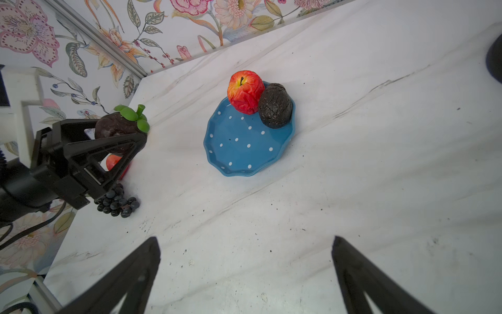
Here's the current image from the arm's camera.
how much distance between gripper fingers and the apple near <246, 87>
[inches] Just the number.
10.4
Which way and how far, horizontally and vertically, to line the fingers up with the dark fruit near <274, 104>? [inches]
1.7 right; 1.0 up
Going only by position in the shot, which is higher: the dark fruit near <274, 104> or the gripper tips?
the dark fruit near <274, 104>
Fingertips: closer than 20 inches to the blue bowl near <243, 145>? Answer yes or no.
yes
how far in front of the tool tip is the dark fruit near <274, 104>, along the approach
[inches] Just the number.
8.5
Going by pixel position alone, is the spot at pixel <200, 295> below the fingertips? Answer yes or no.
yes
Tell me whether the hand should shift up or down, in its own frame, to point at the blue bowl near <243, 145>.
down
